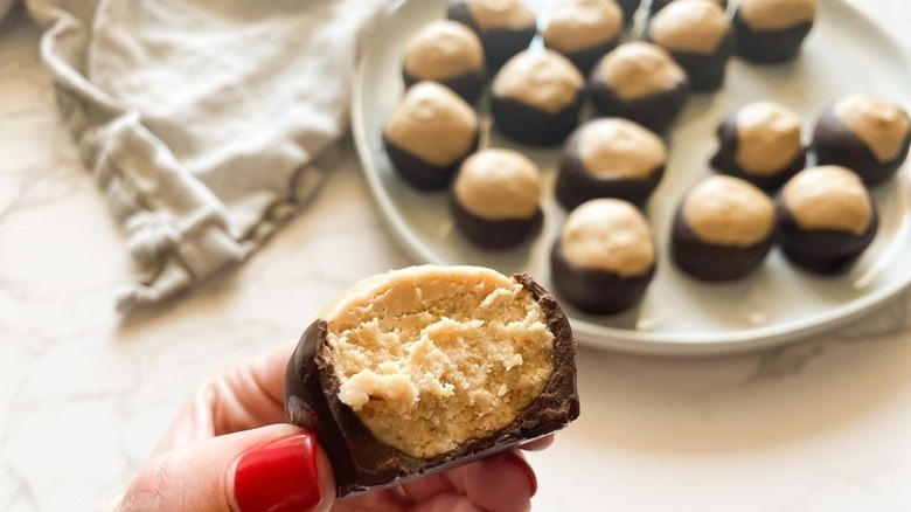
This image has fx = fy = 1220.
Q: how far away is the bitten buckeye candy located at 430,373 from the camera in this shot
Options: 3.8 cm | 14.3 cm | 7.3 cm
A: 14.3 cm
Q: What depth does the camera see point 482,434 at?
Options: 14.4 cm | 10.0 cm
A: 14.4 cm
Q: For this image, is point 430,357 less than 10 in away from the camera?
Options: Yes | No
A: Yes
